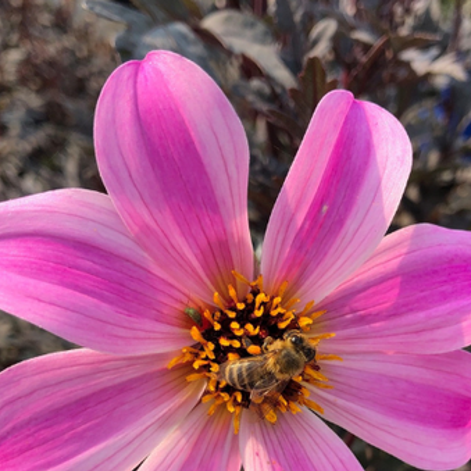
Operator: What is the longest dimension of the striped petal near column 178, row 170? Round it. Spell it out.
Robot: three centimetres
Operator: For my lab report, what is the width of the striped petal near column 178, row 170? Round it. Spell it out.
Robot: two centimetres
Operator: How wide is the flower disc florets from the gripper's point of view? Round it. Spell it out.
Robot: two centimetres
